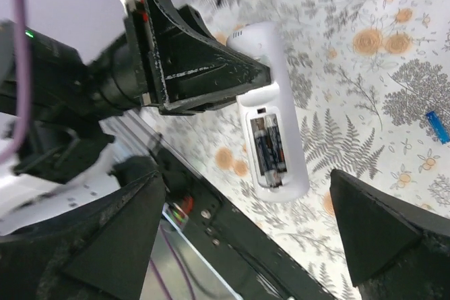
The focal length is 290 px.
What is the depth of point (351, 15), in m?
0.434
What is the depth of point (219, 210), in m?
0.534
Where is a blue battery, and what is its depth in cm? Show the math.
Position in the image: (435, 123)
Edges: (429, 113), (447, 142)
Apparent size = sqrt((447 - 429)**2 + (142 - 113)**2) = 34 px
Actual size ~ 4.2 cm
Depth = focal length * actual size / apparent size = 290 * 4.2 / 34 = 35.8 cm
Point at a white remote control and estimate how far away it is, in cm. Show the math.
Position in the image: (266, 106)
Edges: (251, 25), (284, 202)
Apparent size = sqrt((284 - 251)**2 + (202 - 25)**2) = 180 px
Actual size ~ 14.0 cm
Depth = focal length * actual size / apparent size = 290 * 14.0 / 180 = 22.6 cm
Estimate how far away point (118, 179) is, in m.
0.455
